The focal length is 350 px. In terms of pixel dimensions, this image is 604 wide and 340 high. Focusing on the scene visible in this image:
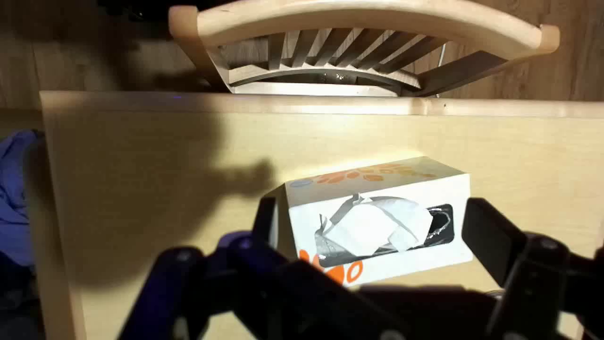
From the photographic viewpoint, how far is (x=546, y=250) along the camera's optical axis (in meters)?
0.11

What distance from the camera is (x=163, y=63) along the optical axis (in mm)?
1181

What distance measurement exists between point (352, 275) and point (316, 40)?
1.306ft

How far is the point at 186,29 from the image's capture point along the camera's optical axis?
0.39 m

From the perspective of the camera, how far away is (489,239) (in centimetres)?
13.8

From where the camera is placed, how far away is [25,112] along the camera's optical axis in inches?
32.60

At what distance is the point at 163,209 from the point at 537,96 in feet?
4.89

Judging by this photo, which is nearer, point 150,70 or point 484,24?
point 484,24

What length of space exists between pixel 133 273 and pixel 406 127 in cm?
47.5

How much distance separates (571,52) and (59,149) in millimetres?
1712

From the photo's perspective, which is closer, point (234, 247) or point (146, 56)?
point (234, 247)

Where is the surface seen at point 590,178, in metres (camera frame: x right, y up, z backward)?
(0.482, -0.013, -0.585)

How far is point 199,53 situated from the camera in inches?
17.86

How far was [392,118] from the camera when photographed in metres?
0.53

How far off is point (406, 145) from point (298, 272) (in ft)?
1.56

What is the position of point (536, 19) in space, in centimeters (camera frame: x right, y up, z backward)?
(88.7, 58.1, -132.5)

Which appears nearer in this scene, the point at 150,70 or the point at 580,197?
the point at 580,197

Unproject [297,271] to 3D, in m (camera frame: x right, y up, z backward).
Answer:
(-0.002, -0.027, -0.094)

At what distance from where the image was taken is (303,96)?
1.666 ft

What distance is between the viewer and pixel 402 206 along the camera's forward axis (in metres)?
0.39

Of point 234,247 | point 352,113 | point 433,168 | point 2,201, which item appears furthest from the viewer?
point 2,201

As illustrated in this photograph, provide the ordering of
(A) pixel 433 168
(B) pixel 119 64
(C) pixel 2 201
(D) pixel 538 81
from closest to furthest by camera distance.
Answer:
(A) pixel 433 168
(C) pixel 2 201
(B) pixel 119 64
(D) pixel 538 81

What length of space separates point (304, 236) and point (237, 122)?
196 mm
